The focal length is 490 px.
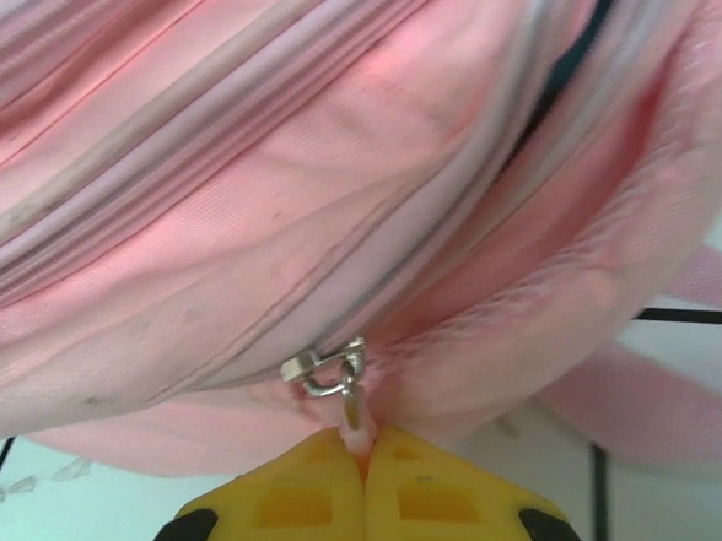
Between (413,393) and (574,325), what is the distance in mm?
41

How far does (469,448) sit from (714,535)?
57 millimetres

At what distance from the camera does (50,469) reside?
167mm

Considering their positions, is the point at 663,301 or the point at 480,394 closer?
the point at 480,394

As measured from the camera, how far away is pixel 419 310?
124 millimetres

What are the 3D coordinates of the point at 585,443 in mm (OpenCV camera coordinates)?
(59, 46, 127)

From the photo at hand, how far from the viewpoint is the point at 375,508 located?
0.063 meters

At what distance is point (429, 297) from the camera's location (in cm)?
12.4

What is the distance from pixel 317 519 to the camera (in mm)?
70

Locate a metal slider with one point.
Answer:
(322, 372)

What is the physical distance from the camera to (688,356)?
0.129 meters

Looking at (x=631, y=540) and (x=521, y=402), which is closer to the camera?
(x=631, y=540)

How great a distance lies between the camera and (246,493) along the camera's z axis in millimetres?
67

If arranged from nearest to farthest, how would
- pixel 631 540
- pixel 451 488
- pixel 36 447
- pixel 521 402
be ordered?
1. pixel 451 488
2. pixel 631 540
3. pixel 521 402
4. pixel 36 447

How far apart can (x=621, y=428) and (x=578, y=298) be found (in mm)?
40

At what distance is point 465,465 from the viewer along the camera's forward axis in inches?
2.92

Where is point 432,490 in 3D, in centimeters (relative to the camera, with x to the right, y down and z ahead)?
(1.0, 3.2, 7.0)

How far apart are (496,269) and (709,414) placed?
65 millimetres
